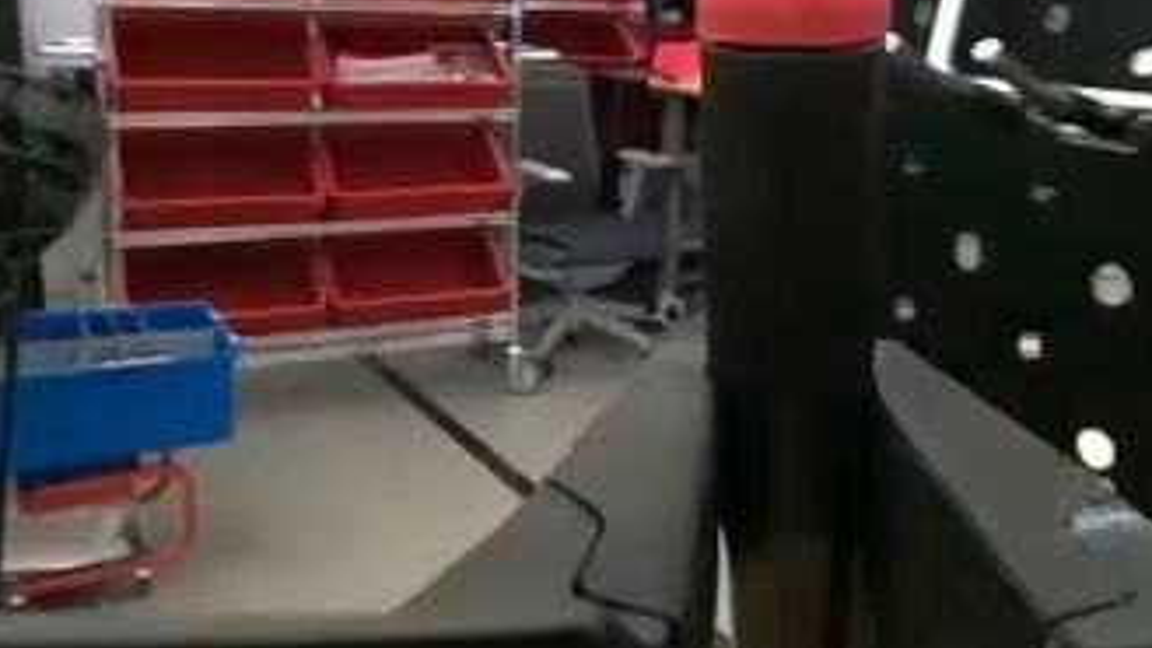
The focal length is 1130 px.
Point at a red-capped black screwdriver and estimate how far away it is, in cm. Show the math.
Position in the image: (786, 253)
Opposite edges: (709, 353), (873, 353)
Size in pixels = 873 - 709 = 164 px
Actual size ~ 1.3 cm
Depth = focal length * actual size / size in pixels = 1130 * 1.3 / 164 = 9.0 cm
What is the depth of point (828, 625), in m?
0.10
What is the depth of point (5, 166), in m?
0.47
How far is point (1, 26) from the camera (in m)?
3.17
